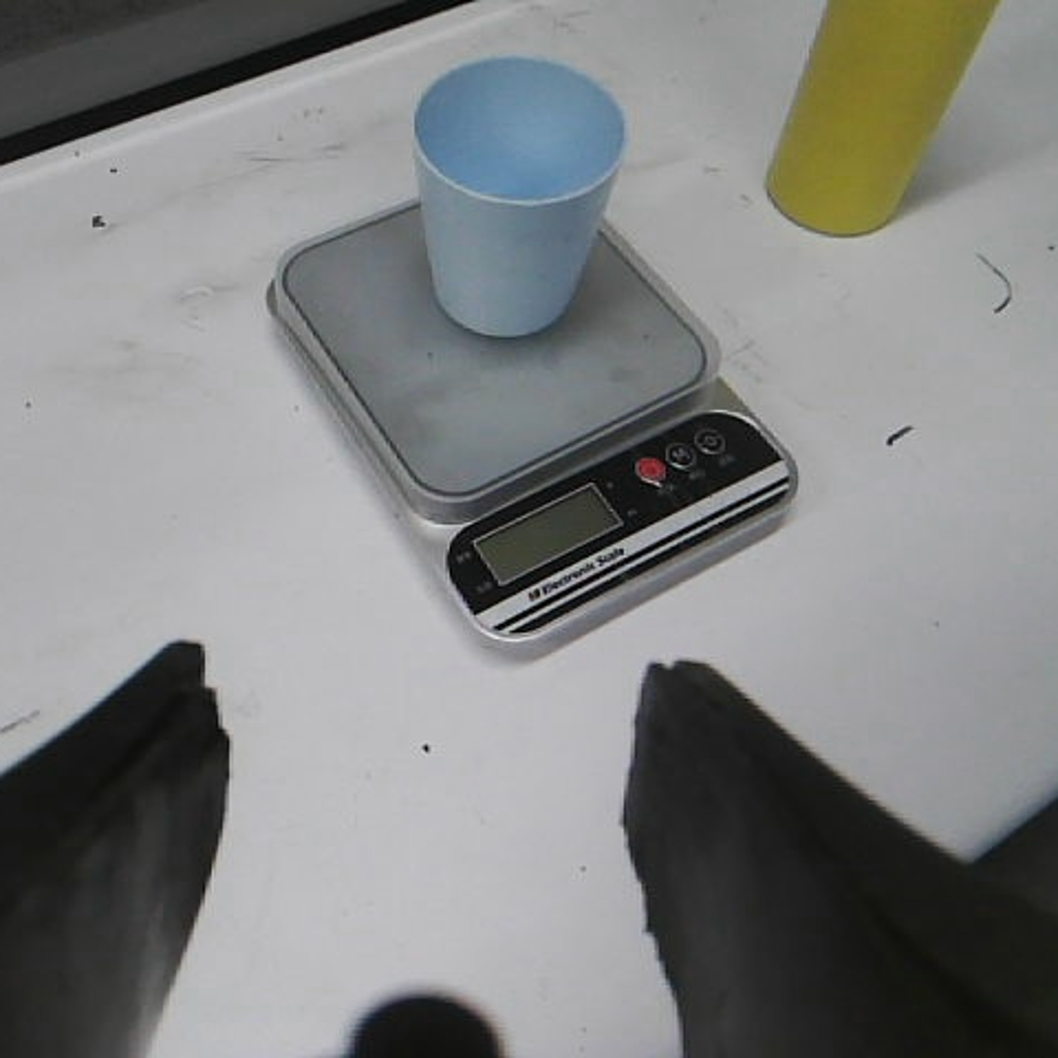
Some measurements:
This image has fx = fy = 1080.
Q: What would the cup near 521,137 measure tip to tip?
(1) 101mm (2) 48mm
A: 1
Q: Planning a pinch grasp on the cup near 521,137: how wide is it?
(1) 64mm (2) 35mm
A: 1
